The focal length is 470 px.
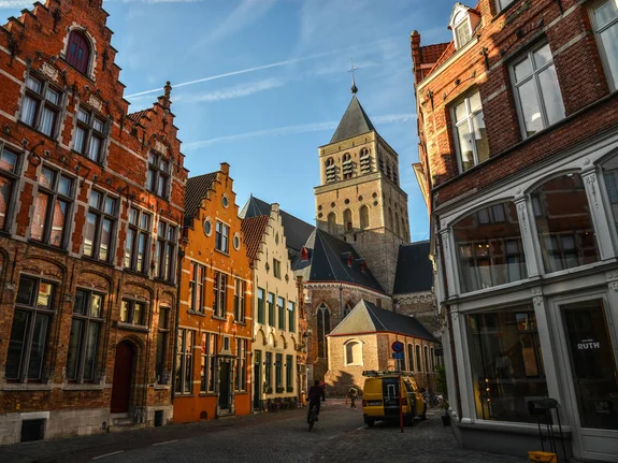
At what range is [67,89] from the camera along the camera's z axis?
13.9 meters

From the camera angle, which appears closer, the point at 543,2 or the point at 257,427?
the point at 543,2

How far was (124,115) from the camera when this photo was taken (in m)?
16.4

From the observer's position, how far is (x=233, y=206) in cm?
2259

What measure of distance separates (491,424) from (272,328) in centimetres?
1692

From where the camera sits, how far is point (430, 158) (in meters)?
12.3

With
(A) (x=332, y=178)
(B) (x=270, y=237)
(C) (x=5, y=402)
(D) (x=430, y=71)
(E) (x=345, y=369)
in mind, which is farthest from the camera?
(A) (x=332, y=178)

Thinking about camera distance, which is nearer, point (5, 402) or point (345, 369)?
point (5, 402)

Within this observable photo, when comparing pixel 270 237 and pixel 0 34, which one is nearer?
pixel 0 34

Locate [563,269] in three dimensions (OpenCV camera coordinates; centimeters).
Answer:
(450, 67, 827)

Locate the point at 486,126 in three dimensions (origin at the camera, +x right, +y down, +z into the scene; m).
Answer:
(3.93, -2.33, 10.36)

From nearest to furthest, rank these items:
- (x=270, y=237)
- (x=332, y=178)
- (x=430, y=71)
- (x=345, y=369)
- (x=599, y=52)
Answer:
(x=599, y=52), (x=430, y=71), (x=270, y=237), (x=345, y=369), (x=332, y=178)

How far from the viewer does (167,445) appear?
1071cm

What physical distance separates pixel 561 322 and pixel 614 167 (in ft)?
9.05

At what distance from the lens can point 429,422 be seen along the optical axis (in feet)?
55.4

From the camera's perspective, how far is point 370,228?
5538 centimetres

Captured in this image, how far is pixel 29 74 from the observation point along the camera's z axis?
1279 centimetres

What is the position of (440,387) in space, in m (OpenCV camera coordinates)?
(5.06, 6.01, 18.04)

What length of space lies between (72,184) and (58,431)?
22.5 feet

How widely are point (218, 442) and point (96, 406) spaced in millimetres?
4592

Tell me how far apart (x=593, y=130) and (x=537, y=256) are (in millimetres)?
2373

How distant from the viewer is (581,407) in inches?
300

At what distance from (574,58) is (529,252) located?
11.9 feet
